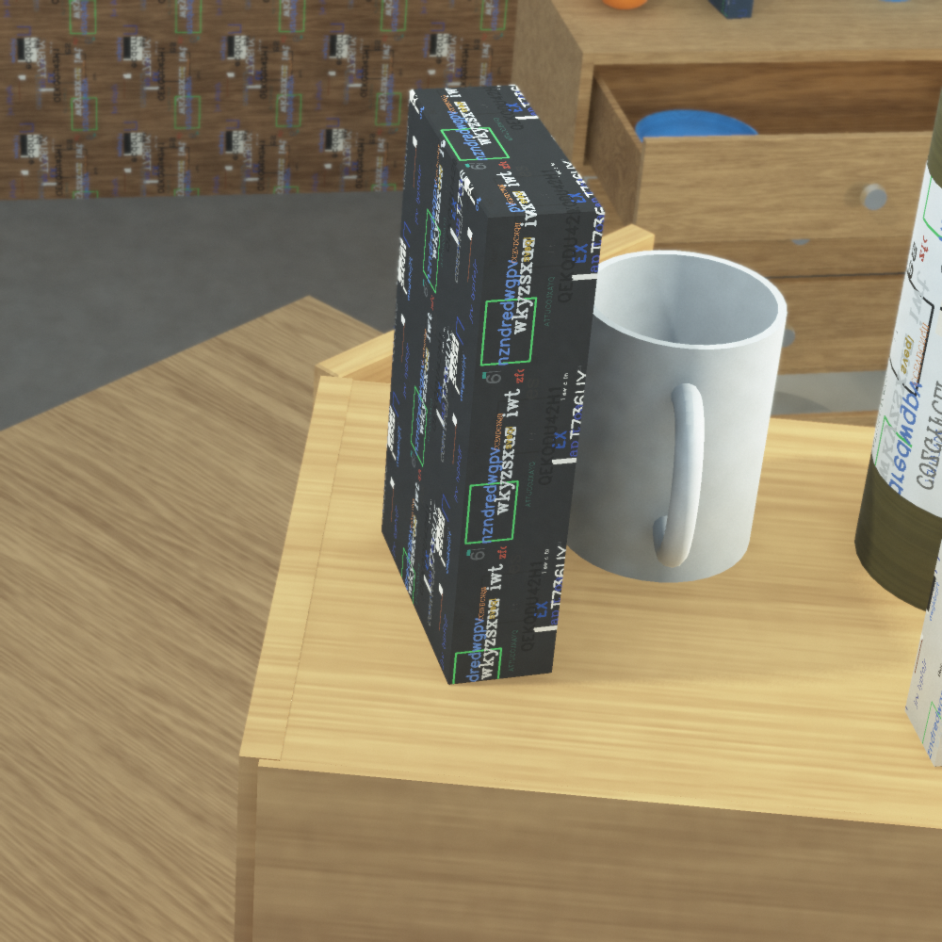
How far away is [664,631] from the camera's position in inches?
32.76

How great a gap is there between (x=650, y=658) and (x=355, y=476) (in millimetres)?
149

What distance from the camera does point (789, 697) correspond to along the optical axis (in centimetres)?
80.5

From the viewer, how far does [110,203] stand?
366.6 centimetres

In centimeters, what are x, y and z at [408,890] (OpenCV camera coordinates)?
(-2.1, 13.8, 77.9)

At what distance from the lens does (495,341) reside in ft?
2.386

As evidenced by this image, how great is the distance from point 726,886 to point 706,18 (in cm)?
200.1

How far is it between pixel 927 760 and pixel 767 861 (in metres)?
0.065

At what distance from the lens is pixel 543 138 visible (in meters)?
0.751

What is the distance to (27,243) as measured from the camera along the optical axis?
11.601 feet

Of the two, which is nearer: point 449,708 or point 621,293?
point 449,708

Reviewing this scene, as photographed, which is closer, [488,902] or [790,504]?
[488,902]

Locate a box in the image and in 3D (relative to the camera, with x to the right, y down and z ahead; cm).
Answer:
[487, 377], at (0.5, -2.9, 73.4)

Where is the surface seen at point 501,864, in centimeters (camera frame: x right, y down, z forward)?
(1.0, 12.8, 77.1)

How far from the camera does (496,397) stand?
73.9 centimetres

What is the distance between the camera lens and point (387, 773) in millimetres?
756

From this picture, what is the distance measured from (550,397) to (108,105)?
9.716 feet

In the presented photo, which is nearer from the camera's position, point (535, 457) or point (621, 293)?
point (535, 457)
